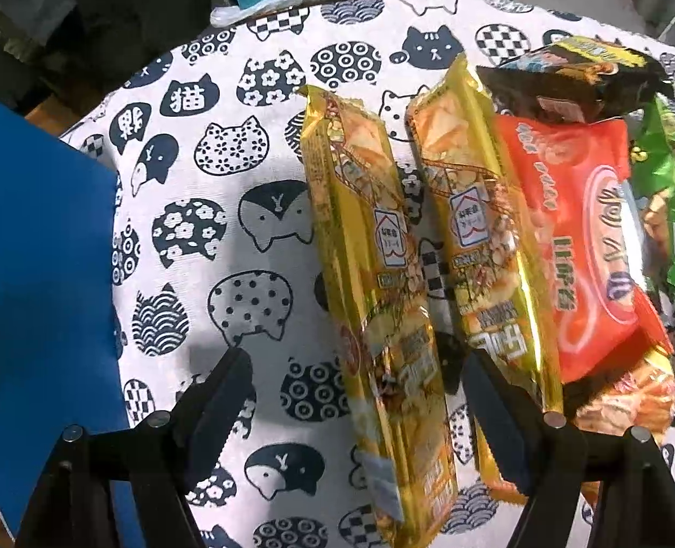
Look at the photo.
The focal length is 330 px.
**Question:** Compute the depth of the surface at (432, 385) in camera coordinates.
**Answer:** 12.5 cm

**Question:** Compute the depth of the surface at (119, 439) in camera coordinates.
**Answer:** 6.3 cm

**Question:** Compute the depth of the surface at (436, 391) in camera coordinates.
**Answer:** 12.6 cm

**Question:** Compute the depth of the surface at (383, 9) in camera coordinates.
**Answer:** 15.8 cm

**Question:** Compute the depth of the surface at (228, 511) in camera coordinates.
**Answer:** 13.8 cm

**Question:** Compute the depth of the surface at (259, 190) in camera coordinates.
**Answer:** 16.5 cm

